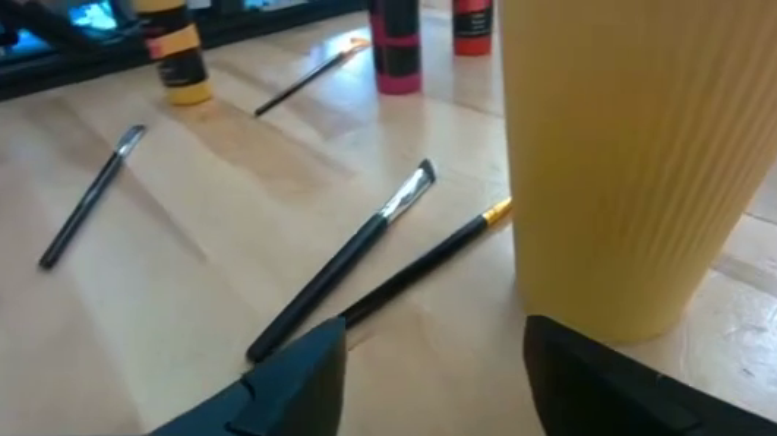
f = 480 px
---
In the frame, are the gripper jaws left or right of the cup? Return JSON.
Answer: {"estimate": "left"}
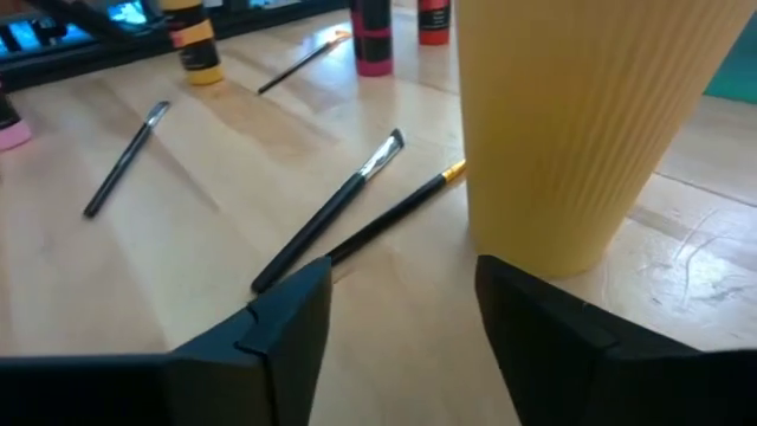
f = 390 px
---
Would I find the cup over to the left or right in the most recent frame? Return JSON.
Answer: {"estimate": "right"}
